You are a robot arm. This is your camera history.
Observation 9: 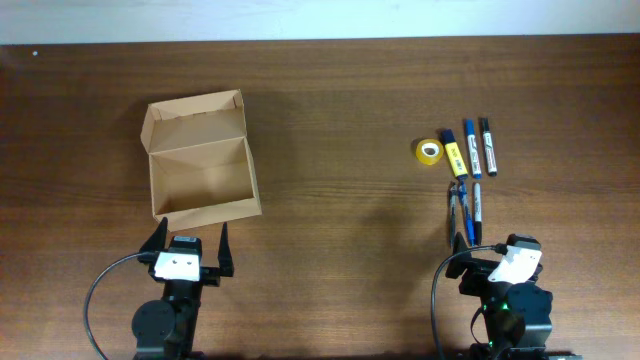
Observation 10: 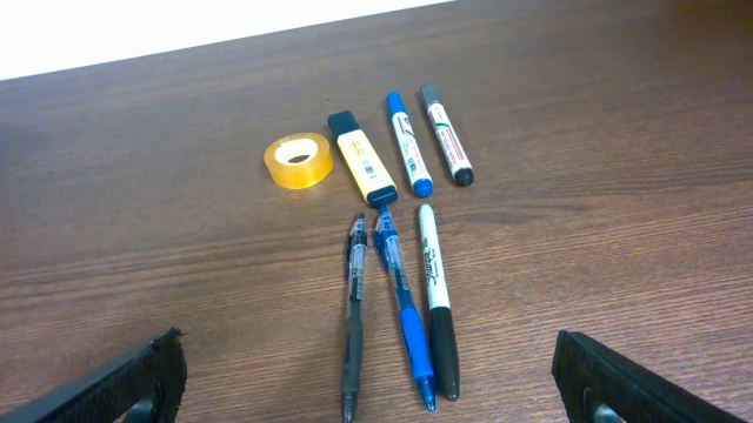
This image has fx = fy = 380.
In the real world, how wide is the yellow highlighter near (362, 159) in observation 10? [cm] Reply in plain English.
Approximately 2.6cm.
